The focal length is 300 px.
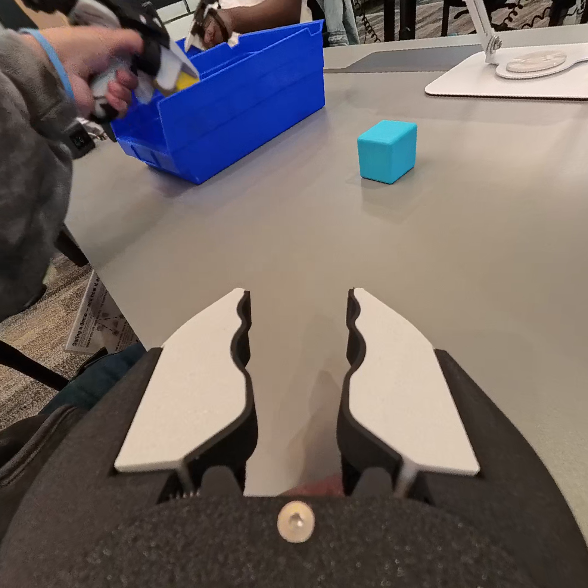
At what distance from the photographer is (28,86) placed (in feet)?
1.001

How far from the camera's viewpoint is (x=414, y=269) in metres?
0.222

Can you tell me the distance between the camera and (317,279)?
0.242m

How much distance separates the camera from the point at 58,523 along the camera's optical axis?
0.165ft

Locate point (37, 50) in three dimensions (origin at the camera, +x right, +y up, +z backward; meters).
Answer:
(-0.248, 0.233, -0.315)

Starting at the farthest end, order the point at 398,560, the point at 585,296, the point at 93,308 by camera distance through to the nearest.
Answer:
1. the point at 93,308
2. the point at 585,296
3. the point at 398,560

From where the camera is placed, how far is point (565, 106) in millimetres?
327

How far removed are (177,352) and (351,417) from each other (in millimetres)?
53

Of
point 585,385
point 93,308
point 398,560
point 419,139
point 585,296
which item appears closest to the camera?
point 398,560

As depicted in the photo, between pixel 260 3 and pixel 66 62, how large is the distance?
3.503 ft

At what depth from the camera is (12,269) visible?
33.7 cm

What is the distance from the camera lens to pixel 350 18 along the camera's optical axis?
4.113ft

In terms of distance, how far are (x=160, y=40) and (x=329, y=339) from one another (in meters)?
0.449

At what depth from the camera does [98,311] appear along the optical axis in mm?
672

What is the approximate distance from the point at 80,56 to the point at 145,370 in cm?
42.6

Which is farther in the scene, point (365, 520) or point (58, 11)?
point (58, 11)

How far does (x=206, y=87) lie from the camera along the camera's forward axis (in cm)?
37.7

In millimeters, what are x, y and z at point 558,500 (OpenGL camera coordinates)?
(49, -39, -52)

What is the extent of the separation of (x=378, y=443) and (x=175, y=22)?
5.509 meters

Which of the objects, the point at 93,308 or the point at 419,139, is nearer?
the point at 419,139

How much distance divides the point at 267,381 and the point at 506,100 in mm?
431

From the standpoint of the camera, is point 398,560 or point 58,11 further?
point 58,11

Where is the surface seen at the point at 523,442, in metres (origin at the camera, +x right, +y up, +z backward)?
(0.050, -0.033, -0.063)
